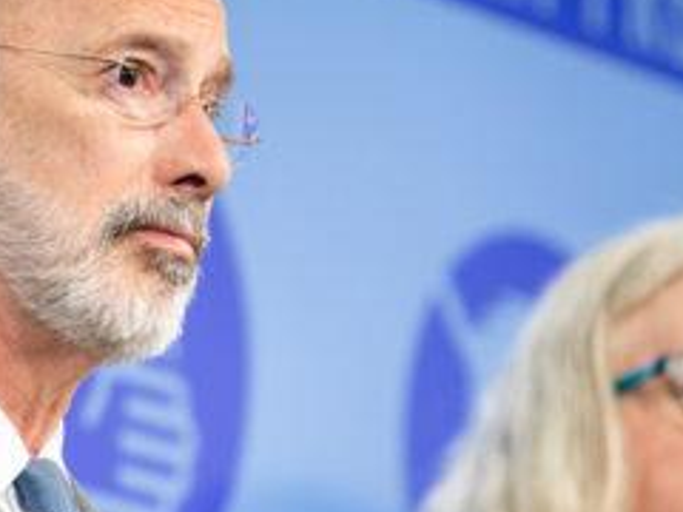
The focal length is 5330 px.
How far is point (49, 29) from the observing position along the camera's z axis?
5.01 meters

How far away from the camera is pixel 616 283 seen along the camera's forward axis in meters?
7.58

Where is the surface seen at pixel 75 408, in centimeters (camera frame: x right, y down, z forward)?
(-33, 19, 652)

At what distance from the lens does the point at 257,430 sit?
704 cm

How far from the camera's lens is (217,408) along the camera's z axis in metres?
6.94

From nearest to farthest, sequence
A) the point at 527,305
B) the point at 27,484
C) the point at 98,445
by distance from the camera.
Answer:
1. the point at 27,484
2. the point at 98,445
3. the point at 527,305

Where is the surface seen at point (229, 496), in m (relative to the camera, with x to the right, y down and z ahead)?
(-0.15, 0.31, 6.92)

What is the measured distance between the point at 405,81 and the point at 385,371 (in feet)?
1.47

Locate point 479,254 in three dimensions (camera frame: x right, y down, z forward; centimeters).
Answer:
(20, 0, 779)

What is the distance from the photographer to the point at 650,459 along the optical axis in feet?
24.1

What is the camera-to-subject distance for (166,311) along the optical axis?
4874mm

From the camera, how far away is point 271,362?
710 centimetres

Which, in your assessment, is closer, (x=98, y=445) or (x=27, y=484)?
(x=27, y=484)

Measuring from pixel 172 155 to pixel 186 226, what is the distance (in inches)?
2.8

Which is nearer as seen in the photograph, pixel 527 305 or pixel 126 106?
pixel 126 106

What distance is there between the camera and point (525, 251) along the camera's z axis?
26.1ft

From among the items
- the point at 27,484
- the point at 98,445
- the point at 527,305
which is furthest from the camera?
the point at 527,305

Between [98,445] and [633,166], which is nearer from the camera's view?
[98,445]

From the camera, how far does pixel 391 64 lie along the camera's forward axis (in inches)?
298

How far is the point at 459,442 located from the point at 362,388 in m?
0.29

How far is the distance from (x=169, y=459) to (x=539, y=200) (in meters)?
1.43

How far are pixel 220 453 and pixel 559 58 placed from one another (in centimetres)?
147

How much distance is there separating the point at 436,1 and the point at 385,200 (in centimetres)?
39
